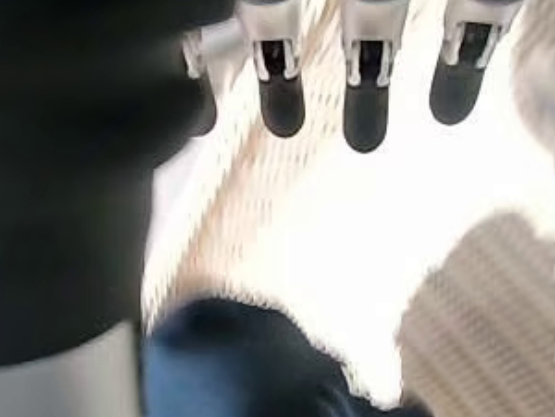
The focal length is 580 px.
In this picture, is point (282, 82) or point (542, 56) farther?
point (542, 56)

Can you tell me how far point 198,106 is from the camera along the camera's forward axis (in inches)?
2.75

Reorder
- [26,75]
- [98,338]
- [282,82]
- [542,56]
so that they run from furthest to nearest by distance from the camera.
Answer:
1. [542,56]
2. [282,82]
3. [98,338]
4. [26,75]

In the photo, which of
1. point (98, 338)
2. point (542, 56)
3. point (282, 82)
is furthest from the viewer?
point (542, 56)

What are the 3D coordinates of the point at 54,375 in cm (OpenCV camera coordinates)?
(-3.2, 2.4, 8.2)

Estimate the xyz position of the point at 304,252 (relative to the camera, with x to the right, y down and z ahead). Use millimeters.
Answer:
(16, 27, 354)

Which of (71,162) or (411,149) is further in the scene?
(411,149)

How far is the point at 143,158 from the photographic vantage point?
67 millimetres

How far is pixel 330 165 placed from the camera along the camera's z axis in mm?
340

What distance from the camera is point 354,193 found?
1.088 feet

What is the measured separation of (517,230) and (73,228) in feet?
0.818

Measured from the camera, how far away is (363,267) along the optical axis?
0.332 m

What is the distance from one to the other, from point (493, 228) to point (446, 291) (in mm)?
41

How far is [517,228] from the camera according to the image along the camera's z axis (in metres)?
0.276

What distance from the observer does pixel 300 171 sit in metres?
0.345

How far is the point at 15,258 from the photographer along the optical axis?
0.219ft

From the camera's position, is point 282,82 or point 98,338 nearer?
point 98,338

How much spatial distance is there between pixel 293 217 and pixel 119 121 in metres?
0.298

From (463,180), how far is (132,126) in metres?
0.252

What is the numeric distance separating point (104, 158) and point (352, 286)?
28.5cm

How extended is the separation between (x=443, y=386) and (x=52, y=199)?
0.284 m

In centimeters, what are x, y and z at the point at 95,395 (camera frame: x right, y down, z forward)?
(-2.8, 2.8, 8.6)

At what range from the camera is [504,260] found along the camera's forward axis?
0.281 meters
